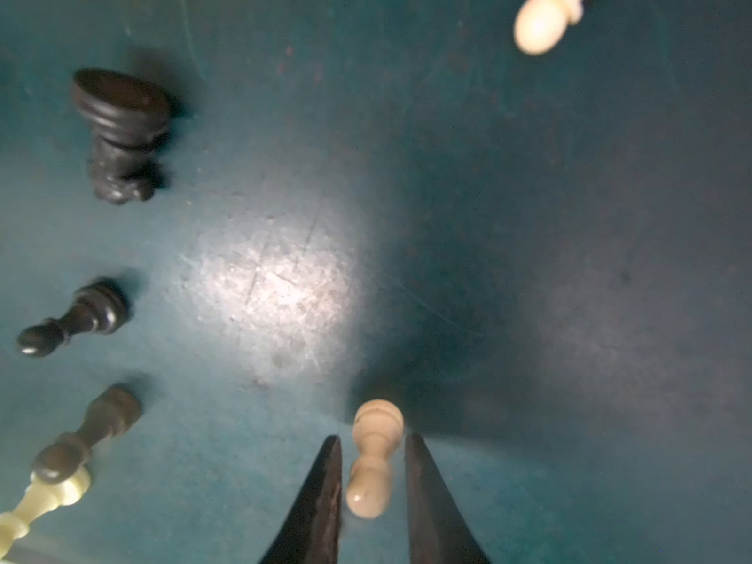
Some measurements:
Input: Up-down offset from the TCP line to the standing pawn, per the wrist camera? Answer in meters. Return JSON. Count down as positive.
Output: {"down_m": -0.009}
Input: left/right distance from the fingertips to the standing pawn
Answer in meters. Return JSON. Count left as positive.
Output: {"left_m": -0.003}
